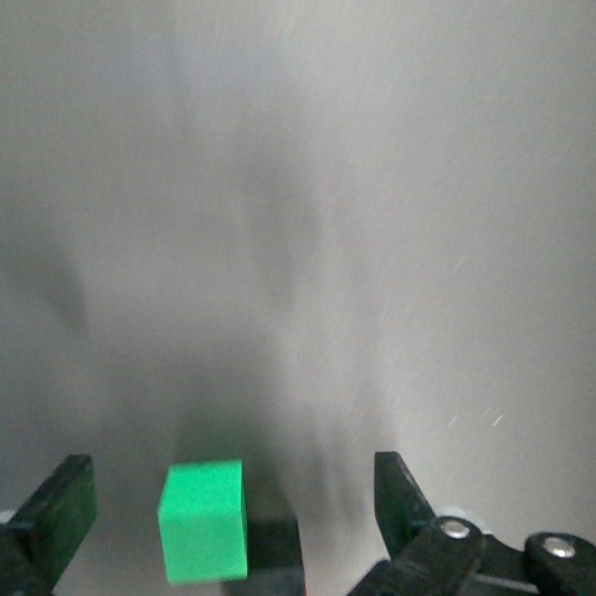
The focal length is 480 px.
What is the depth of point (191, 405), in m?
0.229
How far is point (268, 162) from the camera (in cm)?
20.6
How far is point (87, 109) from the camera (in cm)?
19.9
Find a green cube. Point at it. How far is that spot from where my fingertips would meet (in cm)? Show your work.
Where the fingertips would meet: pixel (235, 485), depth ≈ 16.4 cm
Green cube: pixel (203, 503), depth ≈ 19.7 cm
Ahead = object depth - fingertip depth = 19.7 - 16.4 = 3.3 cm
Right of the fingertips ≈ -1.6 cm
Down from the fingertips ≈ 2.0 cm
Total distance = sqrt(ahead^2 + right^2 + down^2) = sqrt(3.3^2 + (-1.6)^2 + 2.0^2) = 4.2 cm
